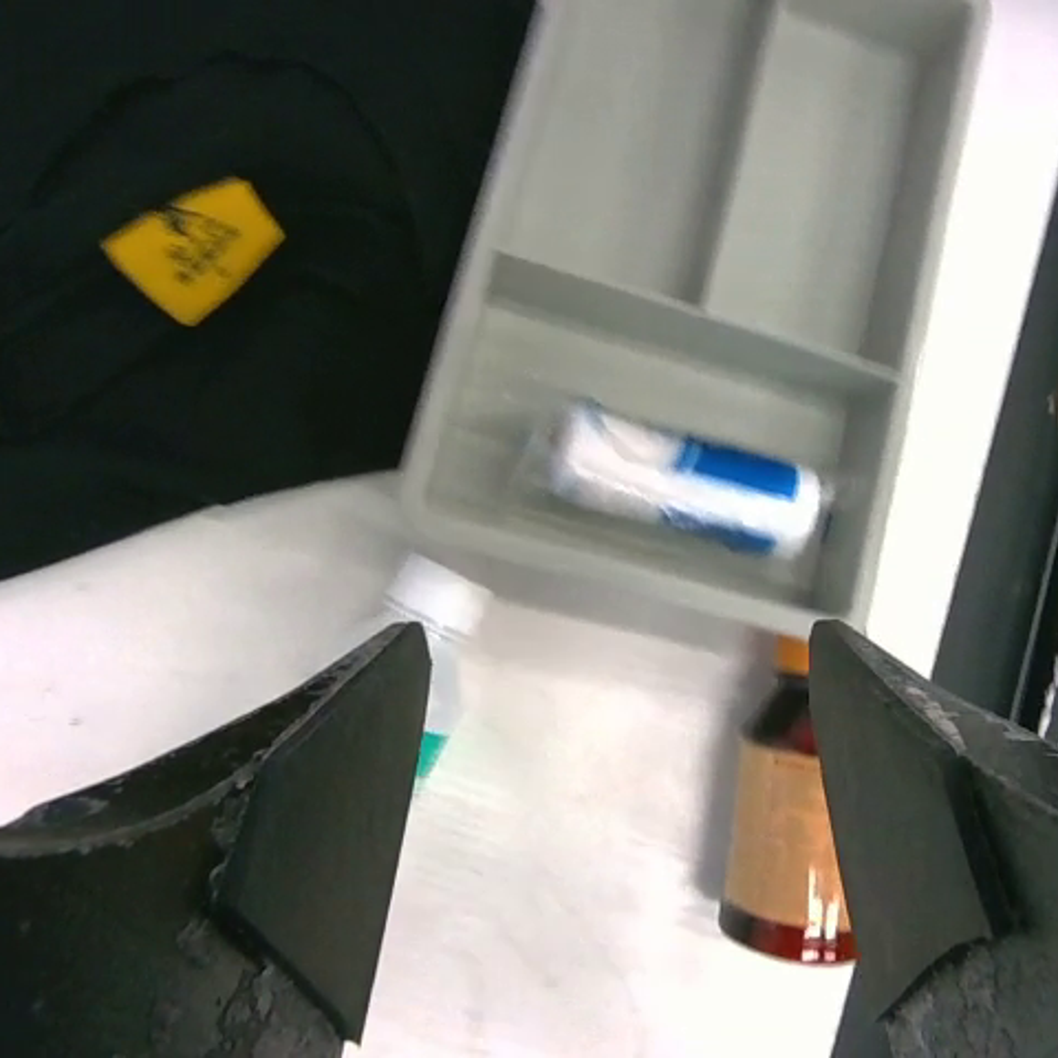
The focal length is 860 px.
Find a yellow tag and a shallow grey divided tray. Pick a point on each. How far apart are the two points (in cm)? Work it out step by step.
Yellow tag: at (190, 252), depth: about 25.4 cm
Shallow grey divided tray: at (750, 122), depth: about 30.8 cm
Gap in the image plane: about 18.6 cm
Depth gap = 30.8 - 25.4 = 5.4 cm
Distance = sqrt(gap in the image plane^2 + depth gap^2) = sqrt(18.6^2 + 5.4^2) = 19.4 cm
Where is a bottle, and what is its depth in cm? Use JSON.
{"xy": [783, 909], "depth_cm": 24.8}
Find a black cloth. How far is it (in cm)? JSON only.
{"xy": [78, 419], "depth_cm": 26.2}
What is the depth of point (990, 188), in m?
0.32
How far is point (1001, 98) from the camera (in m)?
0.33
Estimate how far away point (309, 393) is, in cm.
27.4
